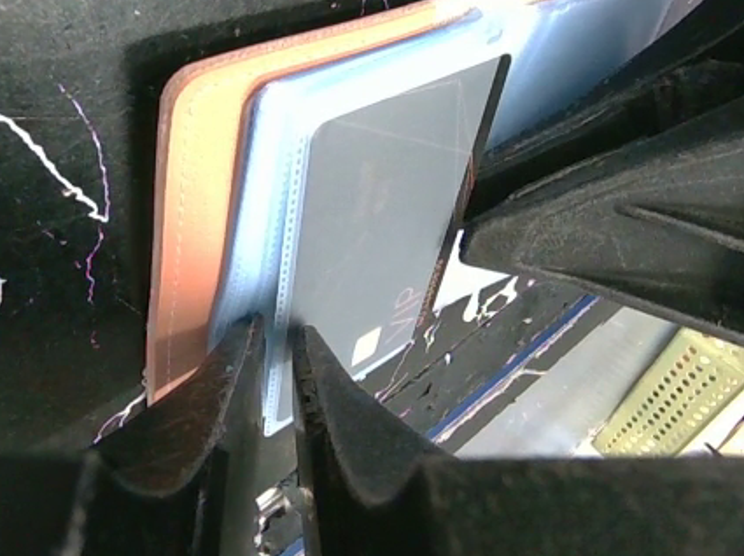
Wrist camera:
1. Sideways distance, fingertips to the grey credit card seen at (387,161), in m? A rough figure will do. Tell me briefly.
Taken left-right from the claw, the grey credit card seen at (387,161) is located 0.02m right.
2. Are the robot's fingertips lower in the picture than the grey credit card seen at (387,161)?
Yes.
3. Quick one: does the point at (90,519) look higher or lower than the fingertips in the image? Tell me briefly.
The point at (90,519) is lower in the image.
